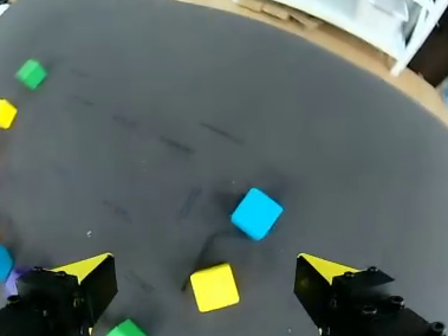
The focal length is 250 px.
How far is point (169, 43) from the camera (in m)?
0.291
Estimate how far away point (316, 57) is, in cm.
27.4
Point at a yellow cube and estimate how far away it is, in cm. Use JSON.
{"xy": [213, 284], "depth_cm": 17.0}
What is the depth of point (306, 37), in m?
1.202
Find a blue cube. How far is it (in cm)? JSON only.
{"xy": [258, 211], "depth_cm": 18.8}
